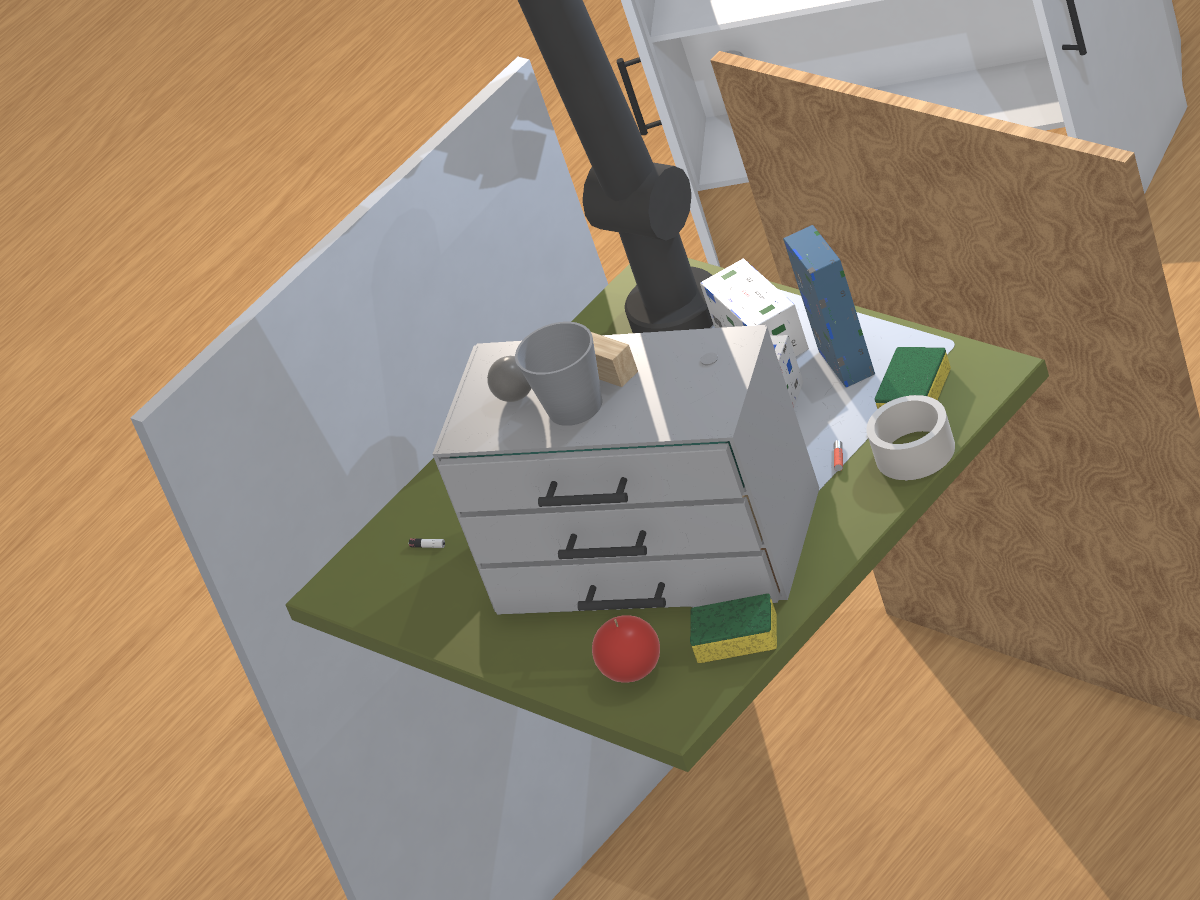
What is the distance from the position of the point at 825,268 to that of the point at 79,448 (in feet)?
7.227

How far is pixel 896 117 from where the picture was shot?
5.330 m

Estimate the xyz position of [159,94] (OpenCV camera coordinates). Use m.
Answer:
(-0.786, -0.634, 7.682)

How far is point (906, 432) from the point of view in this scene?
5.055m

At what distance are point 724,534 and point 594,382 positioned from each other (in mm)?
225

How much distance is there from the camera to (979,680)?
5.952 m

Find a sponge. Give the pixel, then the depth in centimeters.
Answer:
(733, 628), 482.9 centimeters

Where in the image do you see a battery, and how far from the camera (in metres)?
[838,455], 5.045 metres

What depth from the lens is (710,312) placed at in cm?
529.5

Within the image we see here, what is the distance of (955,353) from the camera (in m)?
5.146

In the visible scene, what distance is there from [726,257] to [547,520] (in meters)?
2.027

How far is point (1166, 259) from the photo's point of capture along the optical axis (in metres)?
6.540

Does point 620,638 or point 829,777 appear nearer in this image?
point 620,638

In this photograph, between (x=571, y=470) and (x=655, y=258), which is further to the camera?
(x=655, y=258)

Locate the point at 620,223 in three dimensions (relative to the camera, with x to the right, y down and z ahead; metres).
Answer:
(0.025, -0.274, 5.212)

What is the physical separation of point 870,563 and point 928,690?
1066 millimetres

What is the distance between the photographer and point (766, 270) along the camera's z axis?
6.796m

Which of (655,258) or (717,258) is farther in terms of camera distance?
(717,258)

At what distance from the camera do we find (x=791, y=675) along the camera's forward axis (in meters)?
6.065
